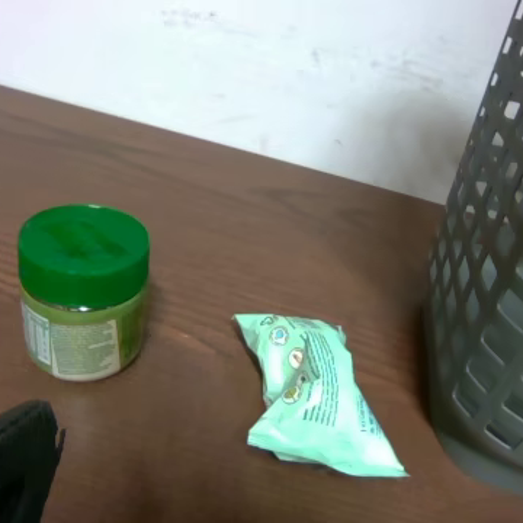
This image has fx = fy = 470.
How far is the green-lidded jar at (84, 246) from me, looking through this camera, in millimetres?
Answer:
Maybe 243 millimetres.
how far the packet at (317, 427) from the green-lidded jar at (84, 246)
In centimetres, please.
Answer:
15.2 centimetres
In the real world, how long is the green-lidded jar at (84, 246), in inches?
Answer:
About 3.9 inches, I think.
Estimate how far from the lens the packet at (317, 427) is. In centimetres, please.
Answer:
Roughly 24.0 centimetres.
